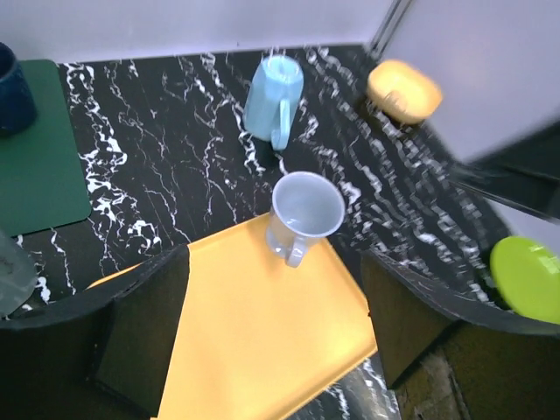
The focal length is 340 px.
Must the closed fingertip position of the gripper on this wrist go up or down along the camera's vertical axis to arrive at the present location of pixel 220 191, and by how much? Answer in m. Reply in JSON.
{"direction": "up", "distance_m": 0.050}

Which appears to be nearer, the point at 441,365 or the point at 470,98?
the point at 441,365

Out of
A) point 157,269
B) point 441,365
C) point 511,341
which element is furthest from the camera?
point 157,269

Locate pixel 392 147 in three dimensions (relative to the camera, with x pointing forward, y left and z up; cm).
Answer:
(62.1, -20.3, 12.0)

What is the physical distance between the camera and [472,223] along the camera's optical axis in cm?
57.5

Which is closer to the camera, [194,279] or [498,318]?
[498,318]

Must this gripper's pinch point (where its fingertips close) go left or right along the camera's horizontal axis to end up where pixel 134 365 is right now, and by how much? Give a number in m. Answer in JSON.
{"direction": "left", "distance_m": 0.038}

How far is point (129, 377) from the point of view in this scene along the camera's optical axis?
9.0cm

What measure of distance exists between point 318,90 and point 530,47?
35.7 centimetres

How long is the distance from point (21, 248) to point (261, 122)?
34.3 cm

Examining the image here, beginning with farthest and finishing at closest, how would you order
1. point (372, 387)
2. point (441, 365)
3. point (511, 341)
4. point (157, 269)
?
1. point (372, 387)
2. point (157, 269)
3. point (441, 365)
4. point (511, 341)

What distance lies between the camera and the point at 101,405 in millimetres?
77

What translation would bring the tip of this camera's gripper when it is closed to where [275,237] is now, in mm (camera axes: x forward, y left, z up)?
(285, 6, -12)

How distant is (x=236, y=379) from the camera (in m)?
0.365

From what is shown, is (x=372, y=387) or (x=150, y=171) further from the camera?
(x=150, y=171)

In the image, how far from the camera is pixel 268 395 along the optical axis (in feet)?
1.196

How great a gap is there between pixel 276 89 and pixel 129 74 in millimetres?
260

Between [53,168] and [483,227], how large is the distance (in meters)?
0.659

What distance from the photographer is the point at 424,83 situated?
69.6 centimetres

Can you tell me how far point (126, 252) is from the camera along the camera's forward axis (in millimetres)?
407

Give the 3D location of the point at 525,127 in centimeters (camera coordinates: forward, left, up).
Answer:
(59.6, -43.1, 15.2)

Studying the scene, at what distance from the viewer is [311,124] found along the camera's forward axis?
599 millimetres

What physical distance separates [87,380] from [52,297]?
36.3 centimetres

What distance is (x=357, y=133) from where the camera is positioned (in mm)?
618

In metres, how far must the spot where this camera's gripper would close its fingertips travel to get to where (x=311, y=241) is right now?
0.236

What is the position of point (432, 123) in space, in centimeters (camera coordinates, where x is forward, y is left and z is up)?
(70.6, -31.5, 18.6)

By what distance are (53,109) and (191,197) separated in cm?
23.8
